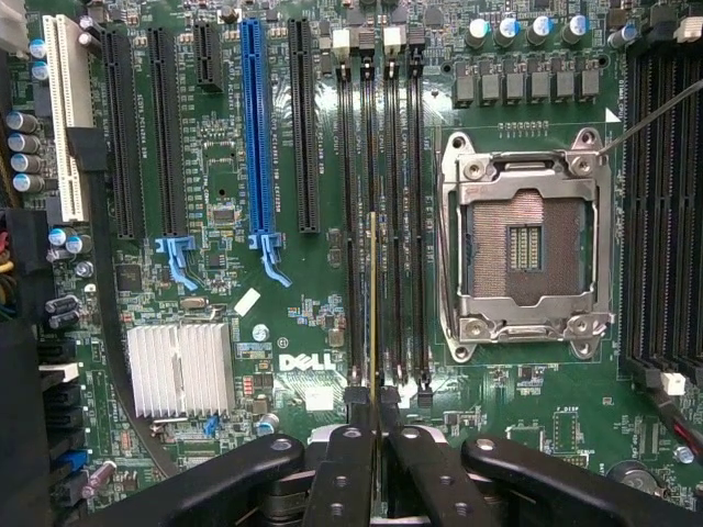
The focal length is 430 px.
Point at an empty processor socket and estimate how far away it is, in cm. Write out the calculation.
Position in the image: (529, 243)
Edge pixels: (524, 154), (524, 340)
Size in the image = 340 - 154 = 186 px
True size ≈ 8.2 cm
Depth = focal length × true size / size in the image = 430 × 8.2 / 186 = 19.0 cm
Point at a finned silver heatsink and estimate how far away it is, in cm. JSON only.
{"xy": [178, 369], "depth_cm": 19.9}
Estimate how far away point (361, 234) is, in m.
0.194
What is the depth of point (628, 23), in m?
0.183
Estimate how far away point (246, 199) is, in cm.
19.7
